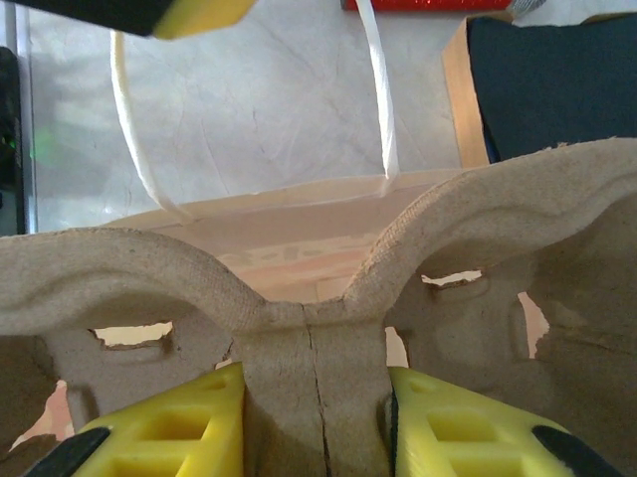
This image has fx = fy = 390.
Does pixel (208, 264) lie farther from the camera than pixel (56, 131)? True or false?
False.
In three-dimensional space, how far apart are pixel (521, 75) and pixel (208, 264)? A rough figure will do.
Approx. 0.43 m.
How far is pixel (481, 19) from where the picture was taken? A rough figure will do.
Approx. 0.39 m.
Estimate the true distance between pixel (481, 19) and pixel (85, 149). A rough figure will do.
Approx. 0.41 m.
What is the depth value of pixel (85, 149)? A rough figure will do.
Approx. 0.38 m.
how far pixel (283, 164) from pixel (106, 196)
A rough figure will do.
Approx. 0.17 m.
What depth does the camera see pixel (283, 164) at? A rough figure will do.
Approx. 0.40 m.
